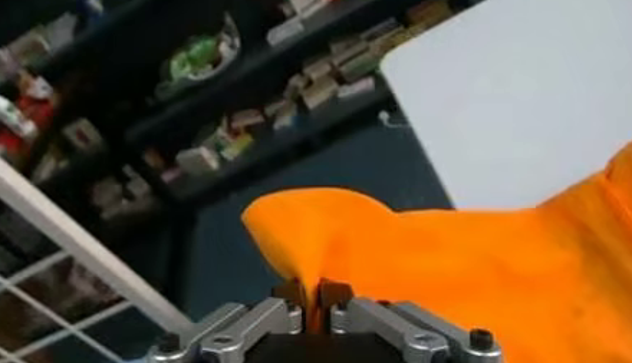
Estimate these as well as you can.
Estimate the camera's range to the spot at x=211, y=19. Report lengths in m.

1.74

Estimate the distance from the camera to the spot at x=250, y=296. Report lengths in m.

1.64

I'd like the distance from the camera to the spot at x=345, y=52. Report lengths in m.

1.90

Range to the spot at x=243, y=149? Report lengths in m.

2.03

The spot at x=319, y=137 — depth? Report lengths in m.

2.04

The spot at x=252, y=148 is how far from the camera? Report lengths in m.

2.02

